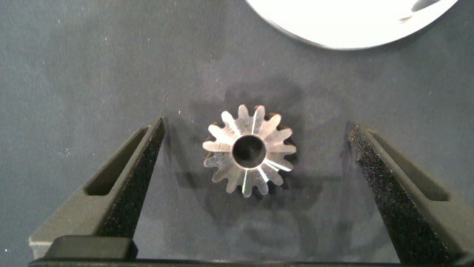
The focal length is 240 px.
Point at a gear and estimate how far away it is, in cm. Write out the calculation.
Pixel: (249, 149)
Edge pixels: (208, 150), (295, 150)
Apparent size = 295 - 208 = 87 px
Real size ≈ 4.1 cm
Depth = focal length × real size / apparent size = 240 × 4.1 / 87 = 11.3 cm
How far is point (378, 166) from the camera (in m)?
0.096
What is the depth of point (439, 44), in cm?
12.8
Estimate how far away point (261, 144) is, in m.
0.119
